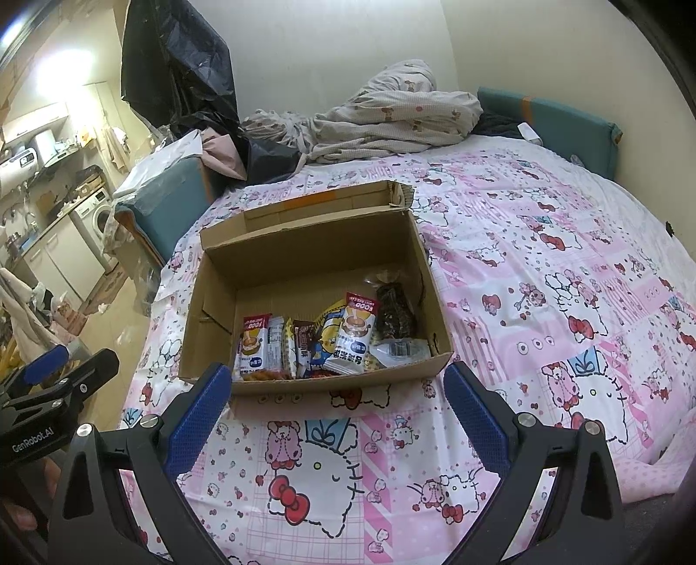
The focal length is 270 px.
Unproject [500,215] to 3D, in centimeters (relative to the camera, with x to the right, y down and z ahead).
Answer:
(33.6, -15.2, 46.6)

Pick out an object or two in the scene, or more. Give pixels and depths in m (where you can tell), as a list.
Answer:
- cardboard box (218, 278): 0.364 m
- crumpled clear wrapper (400, 350)

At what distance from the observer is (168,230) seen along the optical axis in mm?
619

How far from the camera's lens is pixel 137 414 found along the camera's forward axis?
308 millimetres

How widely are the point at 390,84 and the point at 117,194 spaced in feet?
4.07

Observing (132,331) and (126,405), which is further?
(132,331)

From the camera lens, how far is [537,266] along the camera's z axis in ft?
1.14

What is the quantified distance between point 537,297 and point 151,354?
648mm

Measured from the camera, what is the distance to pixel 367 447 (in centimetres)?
24.5

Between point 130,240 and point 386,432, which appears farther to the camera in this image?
point 130,240

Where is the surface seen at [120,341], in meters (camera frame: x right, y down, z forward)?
(-1.307, 0.316, 1.199)

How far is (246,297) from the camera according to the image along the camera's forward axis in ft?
1.34

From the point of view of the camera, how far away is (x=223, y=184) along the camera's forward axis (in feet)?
3.38

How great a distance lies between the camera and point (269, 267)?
38.0 centimetres

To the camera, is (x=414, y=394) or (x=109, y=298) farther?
(x=109, y=298)

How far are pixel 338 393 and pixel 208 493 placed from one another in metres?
0.21

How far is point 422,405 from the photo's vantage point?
0.875 feet

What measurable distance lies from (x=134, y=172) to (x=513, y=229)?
1312 millimetres
